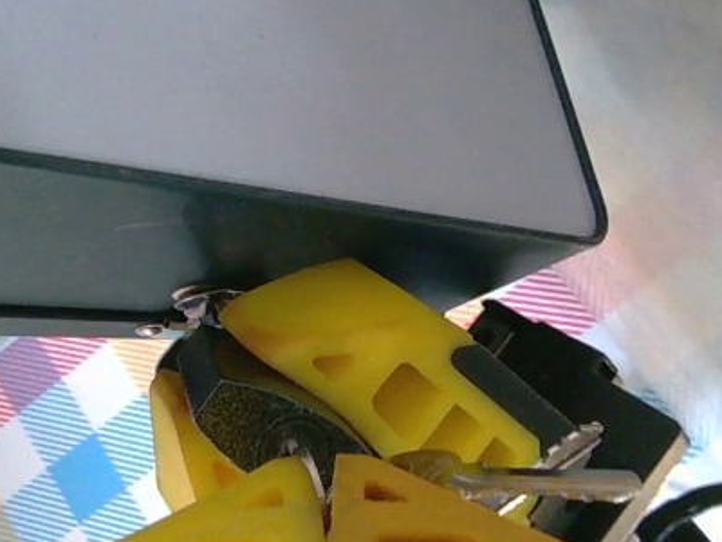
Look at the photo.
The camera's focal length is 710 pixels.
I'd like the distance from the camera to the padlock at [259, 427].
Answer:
4.3 in
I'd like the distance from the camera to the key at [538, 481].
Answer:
5.2 in
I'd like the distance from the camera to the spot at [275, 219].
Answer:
4.5 in
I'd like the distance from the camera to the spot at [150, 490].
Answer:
34.5 in
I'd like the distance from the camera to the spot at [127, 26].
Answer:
4.2 in
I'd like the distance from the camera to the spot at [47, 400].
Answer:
36.0 in
